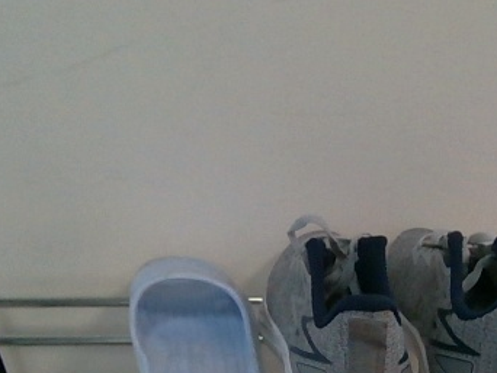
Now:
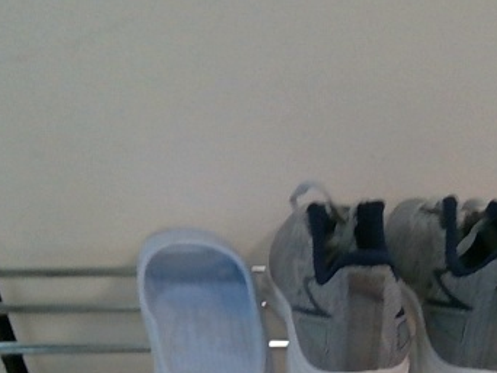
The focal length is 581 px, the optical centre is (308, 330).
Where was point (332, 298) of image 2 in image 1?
[331, 343]
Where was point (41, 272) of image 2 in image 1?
[31, 302]
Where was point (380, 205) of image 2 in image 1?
[382, 240]
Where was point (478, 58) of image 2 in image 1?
[482, 87]
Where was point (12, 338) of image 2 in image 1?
[1, 371]
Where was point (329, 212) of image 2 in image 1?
[328, 246]
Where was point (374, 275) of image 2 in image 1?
[376, 322]
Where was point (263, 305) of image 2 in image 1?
[260, 339]
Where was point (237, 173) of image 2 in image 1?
[234, 202]
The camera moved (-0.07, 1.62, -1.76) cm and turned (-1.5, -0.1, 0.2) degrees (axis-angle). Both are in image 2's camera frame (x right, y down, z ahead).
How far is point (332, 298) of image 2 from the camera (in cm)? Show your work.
Same point in image 1: (331, 343)
Lens distortion: small
Corrected for the turn = (331, 343) rotated by (1.5, 0.1, -0.2) degrees = (332, 328)
Parallax in y = 328 - 298 = 30 px
Pixels from centre = 328 - 330 = -2 px
Depth = (focal length * move down - pixels from centre * move ahead) / parallax = (581 * 1.62 - (-2) * (-1.76)) / 30 = (941.22 - 3.52) / 30 = 937.7 / 30 = 31.3 cm
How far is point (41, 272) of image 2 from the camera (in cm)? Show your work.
Same point in image 1: (31, 302)
Lens distortion: small
Corrected for the turn = (31, 302) rotated by (1.5, 0.1, -0.2) degrees = (32, 288)
Parallax in y = 288 - 272 = 16 px
Pixels from centre = 288 - 330 = -42 px
Depth = (focal length * move down - pixels from centre * move ahead) / parallax = (581 * 1.62 - (-42) * (-1.76)) / 16 = (941.22 - 73.92) / 16 = 867.3 / 16 = 54.2 cm
